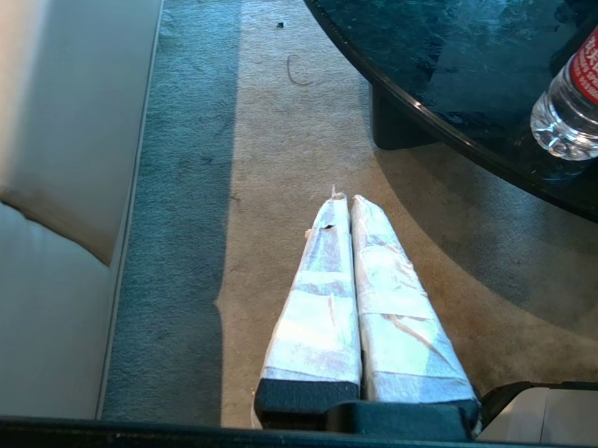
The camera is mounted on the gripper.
How far from the camera would you say the carpet at pixel (296, 136) is? (in centimetres)
=> Roughly 85.9 cm.
How far does the camera sit from the surface at (293, 68)? (in centimetres)
=> Roughly 93.2 cm.
Distance of the surface at (460, 334) from the lens? (in centimetres)
=> Roughly 68.8 cm.
So which is further, the surface at (275, 268) or the surface at (470, 23)?
=> The surface at (275, 268).
how about the surface at (204, 68), is it farther than 60 cm from the camera
Return a boolean.
=> True
